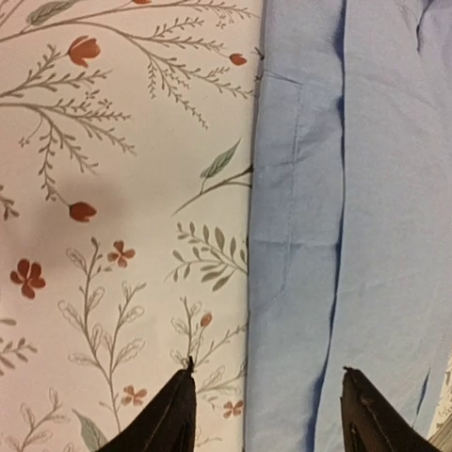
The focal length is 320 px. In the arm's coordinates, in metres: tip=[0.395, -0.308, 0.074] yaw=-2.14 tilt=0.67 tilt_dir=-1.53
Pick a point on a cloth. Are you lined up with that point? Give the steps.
Cloth: at (363, 188)
Spot straight below the gripper: (191, 314)
Offset right in the picture ≈ 0.112 m
Offset up in the picture ≈ 0.064 m
Picture right, in the arm's axes = (cos(yaw), sin(yaw)) = (cos(-2.14), sin(-2.14)) = (-0.539, -0.842)
Picture up, in the arm's axes = (-sin(yaw), cos(yaw)) = (0.842, -0.539)
Move = offset right × picture right + offset up × picture up = 0.112 × (-0.539, -0.842) + 0.064 × (0.842, -0.539) = (-0.006, -0.129) m
New position = tip + move = (0.395, -0.308) + (-0.006, -0.129) = (0.389, -0.437) m
Distance to move = √((-0.006)² + (-0.129)²) = 0.129 m
Lined up (within 0.02 m)? 0.129 ≥ 0.02, so no
